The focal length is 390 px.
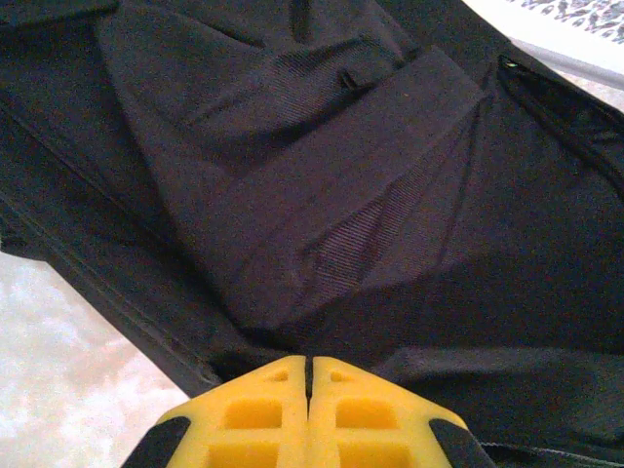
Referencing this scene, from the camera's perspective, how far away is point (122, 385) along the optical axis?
225 mm

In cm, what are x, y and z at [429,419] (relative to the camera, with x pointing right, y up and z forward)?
(2.1, -3.0, 6.3)

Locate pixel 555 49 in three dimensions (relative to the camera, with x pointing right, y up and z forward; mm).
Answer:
(352, 265, 534)

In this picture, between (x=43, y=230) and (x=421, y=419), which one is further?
(x=43, y=230)

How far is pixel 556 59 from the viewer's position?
1.774 ft

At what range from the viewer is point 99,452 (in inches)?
8.31

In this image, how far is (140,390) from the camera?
228mm

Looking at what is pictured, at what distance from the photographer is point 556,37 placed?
1.694 ft

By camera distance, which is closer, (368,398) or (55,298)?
(368,398)

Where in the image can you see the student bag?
[370, 195]

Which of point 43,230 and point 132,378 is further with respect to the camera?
point 132,378

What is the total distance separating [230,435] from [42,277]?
0.725 ft

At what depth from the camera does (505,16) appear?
1.563 feet

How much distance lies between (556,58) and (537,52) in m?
0.037

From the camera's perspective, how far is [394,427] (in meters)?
0.066

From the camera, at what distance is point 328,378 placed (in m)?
0.079

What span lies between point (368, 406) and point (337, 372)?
0.011m

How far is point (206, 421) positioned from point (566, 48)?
0.678m
